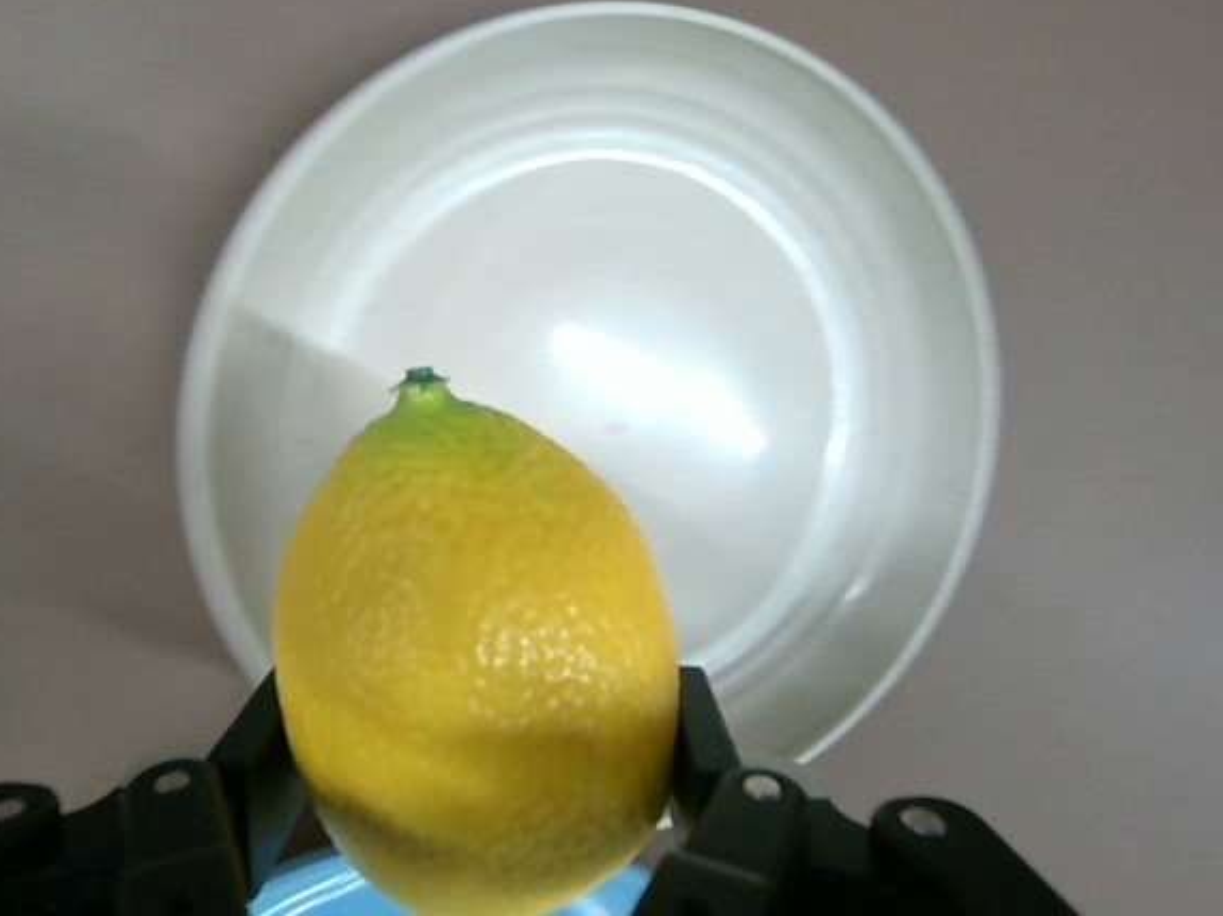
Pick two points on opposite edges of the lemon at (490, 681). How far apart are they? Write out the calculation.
Physical span ≈ 6.7 cm
Endpoints: (288, 542), (664, 802)
Span in the image = √((664 − 288)² + (802 − 542)²) = 457 px
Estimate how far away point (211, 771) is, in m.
0.115
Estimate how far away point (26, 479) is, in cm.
17.0
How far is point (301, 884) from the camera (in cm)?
18.8
